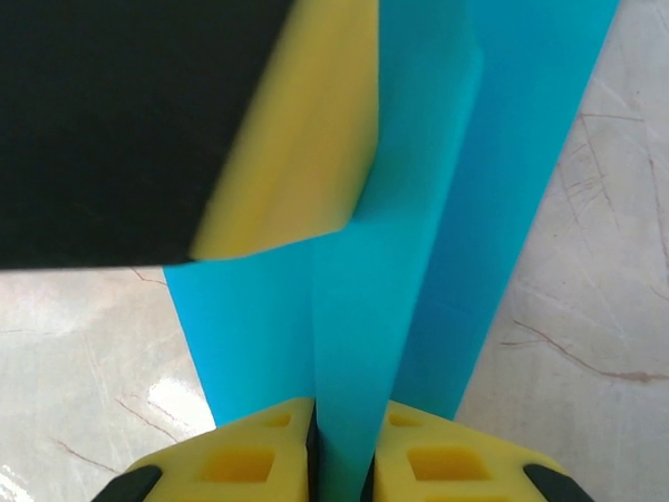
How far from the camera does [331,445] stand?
7.2cm

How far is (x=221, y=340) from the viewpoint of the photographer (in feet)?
0.336

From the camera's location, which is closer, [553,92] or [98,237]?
[98,237]

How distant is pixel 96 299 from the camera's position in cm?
11.6

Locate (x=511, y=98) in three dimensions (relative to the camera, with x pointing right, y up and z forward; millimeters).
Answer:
(37, 32, 91)

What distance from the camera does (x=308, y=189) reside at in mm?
50

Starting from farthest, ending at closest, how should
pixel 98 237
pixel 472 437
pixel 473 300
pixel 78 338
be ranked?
pixel 78 338 → pixel 473 300 → pixel 472 437 → pixel 98 237

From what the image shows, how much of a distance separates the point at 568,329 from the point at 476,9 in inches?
2.73

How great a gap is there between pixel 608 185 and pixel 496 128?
2.4cm

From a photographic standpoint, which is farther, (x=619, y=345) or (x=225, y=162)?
(x=619, y=345)

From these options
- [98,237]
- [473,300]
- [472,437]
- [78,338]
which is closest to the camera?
[98,237]

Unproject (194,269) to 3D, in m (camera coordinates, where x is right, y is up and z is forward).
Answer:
(-0.034, -0.004, 0.105)

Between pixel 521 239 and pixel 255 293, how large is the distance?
0.193ft

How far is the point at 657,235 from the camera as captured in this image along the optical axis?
83 mm

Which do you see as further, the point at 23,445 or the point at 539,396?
the point at 23,445

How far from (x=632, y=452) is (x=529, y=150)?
0.061m

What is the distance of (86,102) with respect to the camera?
0.098 feet

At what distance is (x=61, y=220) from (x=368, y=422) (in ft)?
0.182

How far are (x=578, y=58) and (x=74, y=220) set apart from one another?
0.097 meters

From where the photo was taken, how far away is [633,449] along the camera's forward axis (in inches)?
3.17

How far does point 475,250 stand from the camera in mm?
90

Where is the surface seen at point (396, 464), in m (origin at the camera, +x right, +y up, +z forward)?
(0.009, -0.031, 0.063)

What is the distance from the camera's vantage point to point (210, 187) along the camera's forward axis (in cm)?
3.5
